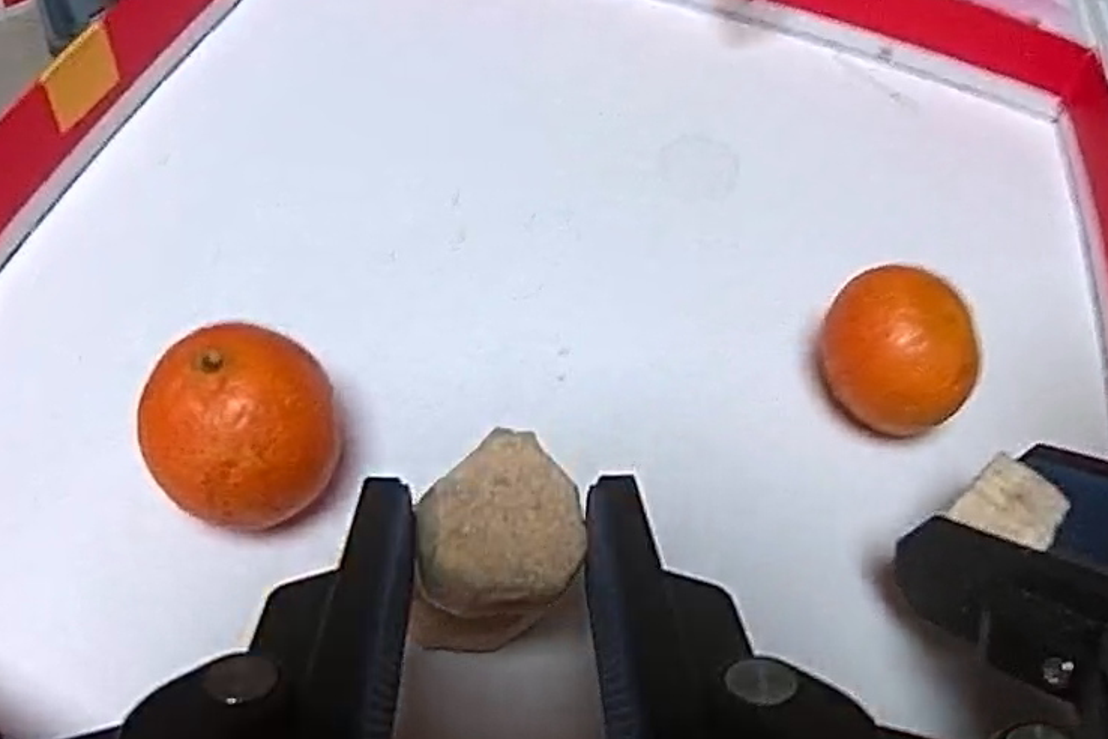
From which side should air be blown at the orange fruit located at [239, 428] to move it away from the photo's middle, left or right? right
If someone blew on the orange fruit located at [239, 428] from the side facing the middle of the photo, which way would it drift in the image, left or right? left
